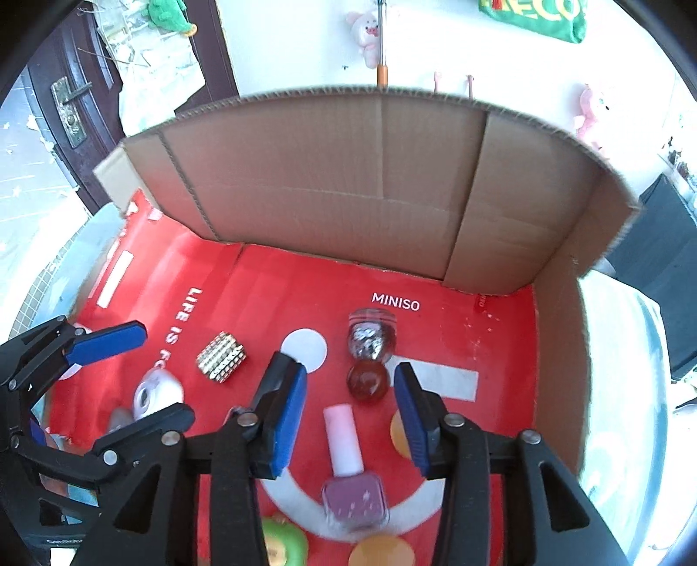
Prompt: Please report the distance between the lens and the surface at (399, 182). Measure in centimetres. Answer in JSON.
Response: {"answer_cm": 13.3}

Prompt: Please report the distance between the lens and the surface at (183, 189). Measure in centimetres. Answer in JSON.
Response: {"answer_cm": 18.1}

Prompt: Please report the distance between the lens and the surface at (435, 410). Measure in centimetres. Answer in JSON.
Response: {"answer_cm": 8.4}

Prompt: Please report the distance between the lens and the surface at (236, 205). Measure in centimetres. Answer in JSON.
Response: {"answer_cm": 18.8}

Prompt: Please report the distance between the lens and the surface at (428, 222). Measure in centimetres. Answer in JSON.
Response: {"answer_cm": 15.1}

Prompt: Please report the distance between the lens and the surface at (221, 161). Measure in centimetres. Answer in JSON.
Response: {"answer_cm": 15.0}

